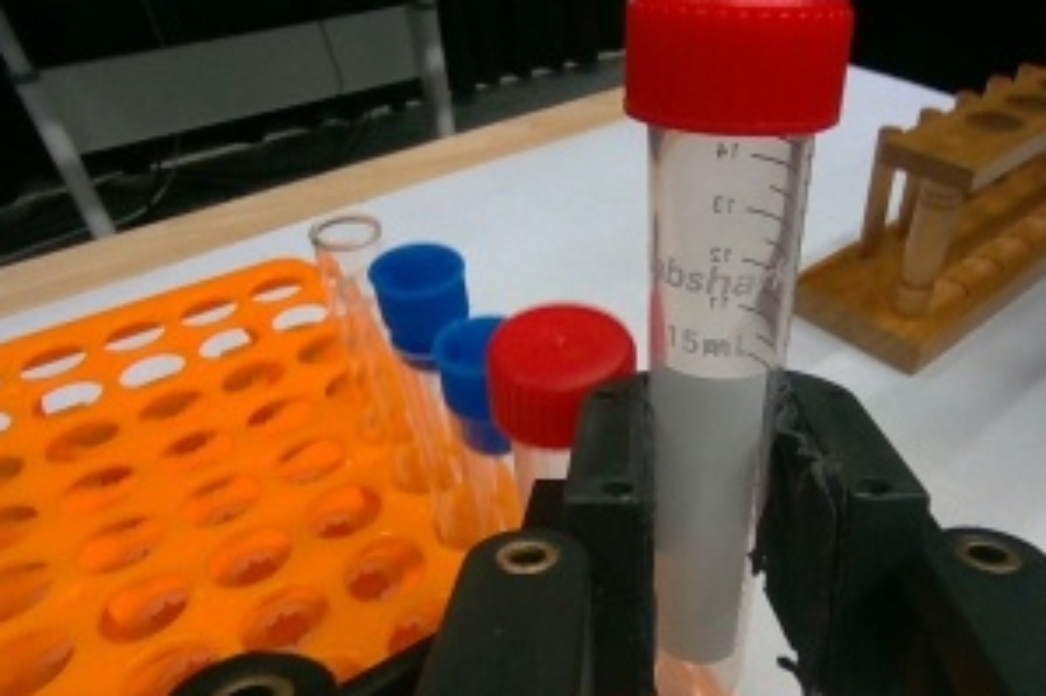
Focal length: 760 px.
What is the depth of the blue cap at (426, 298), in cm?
13.1
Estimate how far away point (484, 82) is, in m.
2.282
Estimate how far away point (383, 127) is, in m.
2.091
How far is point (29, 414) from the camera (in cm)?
20.9
